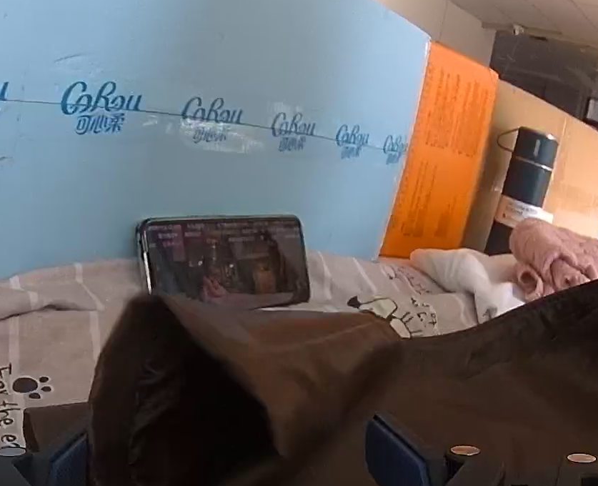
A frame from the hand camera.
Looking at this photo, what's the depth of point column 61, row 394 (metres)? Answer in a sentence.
Seen from the camera, point column 61, row 394 lies at a depth of 0.232 metres.
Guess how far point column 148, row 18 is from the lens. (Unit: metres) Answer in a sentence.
Point column 148, row 18 appears at a camera distance of 0.293 metres.
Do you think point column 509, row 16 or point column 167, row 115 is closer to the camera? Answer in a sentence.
Checking point column 509, row 16 against point column 167, row 115, the one with less depth is point column 167, row 115.
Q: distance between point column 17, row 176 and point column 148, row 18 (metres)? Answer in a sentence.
The straight-line distance between point column 17, row 176 and point column 148, row 18 is 0.122 metres.
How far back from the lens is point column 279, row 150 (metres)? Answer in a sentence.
From the viewpoint of this photo, point column 279, row 150 is 0.421 metres away.
